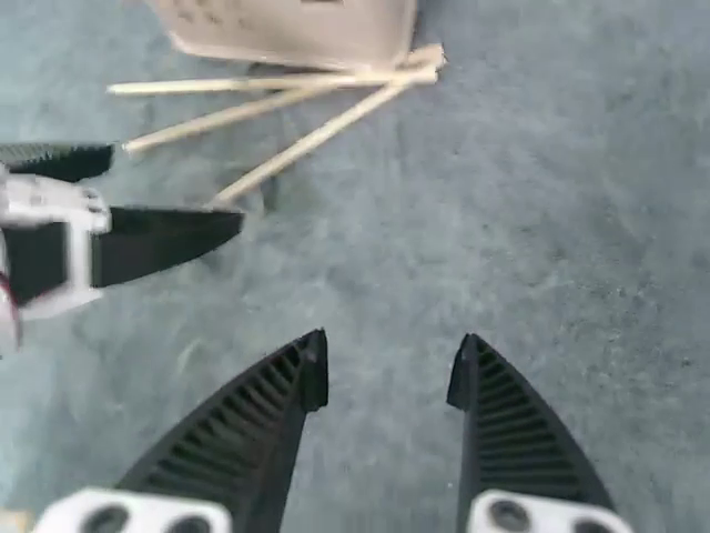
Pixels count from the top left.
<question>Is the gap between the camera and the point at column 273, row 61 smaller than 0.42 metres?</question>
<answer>Yes.</answer>
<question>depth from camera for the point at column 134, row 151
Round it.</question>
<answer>Approx. 0.30 metres.</answer>
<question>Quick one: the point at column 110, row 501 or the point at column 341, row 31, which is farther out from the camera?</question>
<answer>The point at column 341, row 31.</answer>
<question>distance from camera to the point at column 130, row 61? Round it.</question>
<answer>Approx. 0.31 metres.</answer>
